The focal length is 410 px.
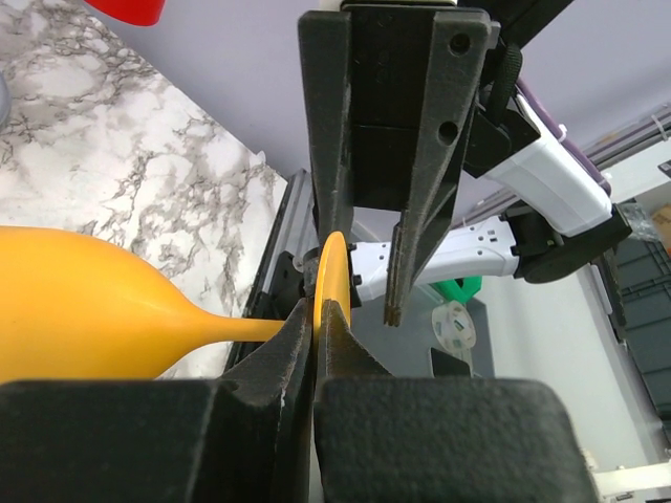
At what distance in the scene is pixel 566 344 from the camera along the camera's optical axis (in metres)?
2.352

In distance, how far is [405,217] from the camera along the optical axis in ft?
0.557

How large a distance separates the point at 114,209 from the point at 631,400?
237.9 centimetres

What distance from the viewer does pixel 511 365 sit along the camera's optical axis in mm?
2521

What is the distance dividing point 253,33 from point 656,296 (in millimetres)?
2337

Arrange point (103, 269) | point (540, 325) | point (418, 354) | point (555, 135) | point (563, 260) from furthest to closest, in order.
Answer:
point (540, 325) → point (418, 354) → point (563, 260) → point (555, 135) → point (103, 269)

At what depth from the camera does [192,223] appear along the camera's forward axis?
21.76 inches

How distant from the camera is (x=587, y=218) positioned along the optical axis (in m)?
0.406

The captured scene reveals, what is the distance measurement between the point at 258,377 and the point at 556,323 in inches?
108.72

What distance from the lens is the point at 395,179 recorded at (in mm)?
211

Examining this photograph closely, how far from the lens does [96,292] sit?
0.141 meters

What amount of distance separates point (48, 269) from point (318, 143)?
110 millimetres

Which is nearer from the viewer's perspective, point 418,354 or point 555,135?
point 555,135

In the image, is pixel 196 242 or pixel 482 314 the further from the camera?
pixel 482 314

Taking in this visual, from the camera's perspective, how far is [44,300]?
0.435 feet

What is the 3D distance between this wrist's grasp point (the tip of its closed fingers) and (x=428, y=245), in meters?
0.080

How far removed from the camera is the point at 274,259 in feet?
2.087

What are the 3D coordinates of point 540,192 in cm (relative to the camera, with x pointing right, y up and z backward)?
(18.6, 5.9, -37.7)

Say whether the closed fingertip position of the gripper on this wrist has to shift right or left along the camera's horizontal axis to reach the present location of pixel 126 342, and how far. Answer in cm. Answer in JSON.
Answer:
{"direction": "left", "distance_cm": 6.7}

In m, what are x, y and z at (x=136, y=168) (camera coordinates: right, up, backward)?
(-0.259, 0.113, -0.524)

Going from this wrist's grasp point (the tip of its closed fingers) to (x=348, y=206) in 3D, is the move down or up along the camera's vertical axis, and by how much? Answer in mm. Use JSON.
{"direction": "up", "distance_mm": 43}

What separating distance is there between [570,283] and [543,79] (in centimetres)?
225.6

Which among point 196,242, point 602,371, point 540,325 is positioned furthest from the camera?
point 540,325

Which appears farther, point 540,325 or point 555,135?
point 540,325

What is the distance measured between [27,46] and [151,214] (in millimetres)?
241

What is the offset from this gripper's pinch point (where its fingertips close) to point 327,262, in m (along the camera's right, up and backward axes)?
(0.003, 0.017, -0.002)

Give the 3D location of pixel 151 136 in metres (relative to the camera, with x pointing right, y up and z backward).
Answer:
(-0.259, 0.165, -0.563)
